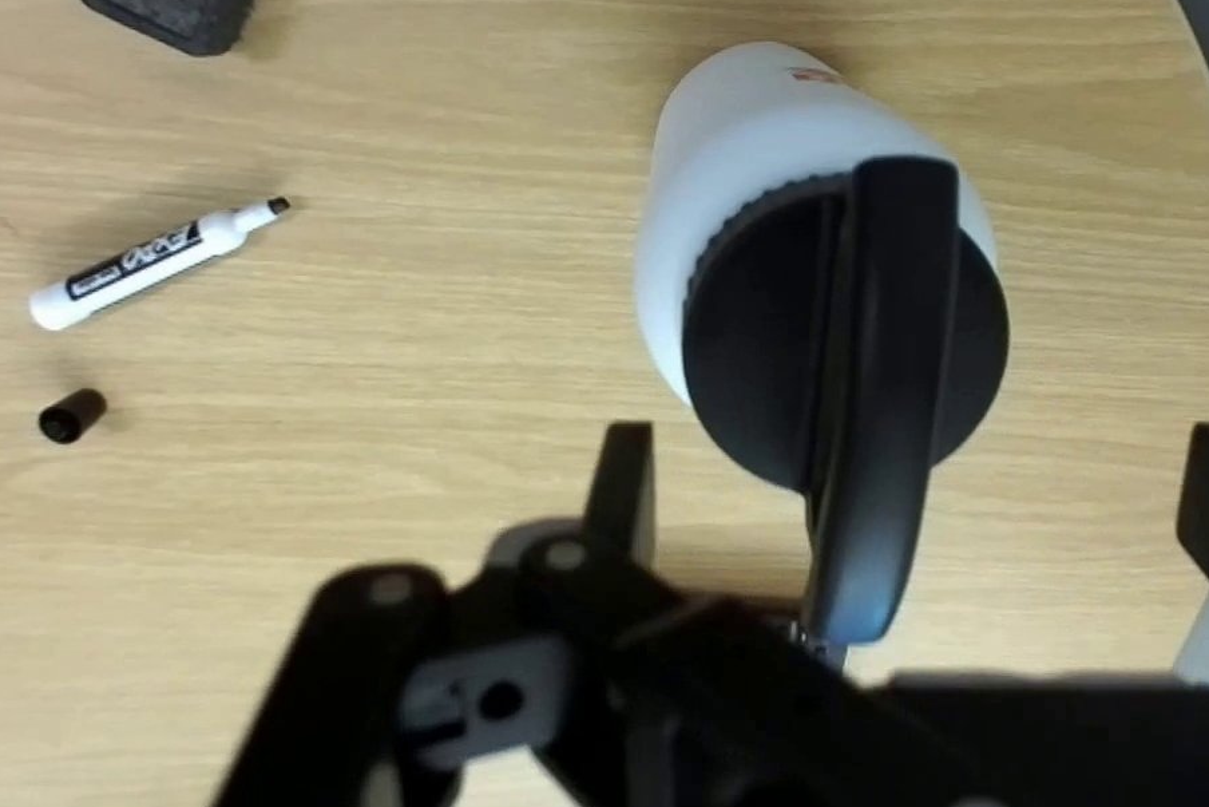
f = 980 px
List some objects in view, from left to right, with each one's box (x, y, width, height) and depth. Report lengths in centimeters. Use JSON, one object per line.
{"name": "white dry erase marker", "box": [29, 197, 260, 134], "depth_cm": 41.6}
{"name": "black marker cap", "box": [37, 388, 70, 56], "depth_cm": 42.8}
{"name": "white bottle", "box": [635, 41, 361, 363], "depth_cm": 22.8}

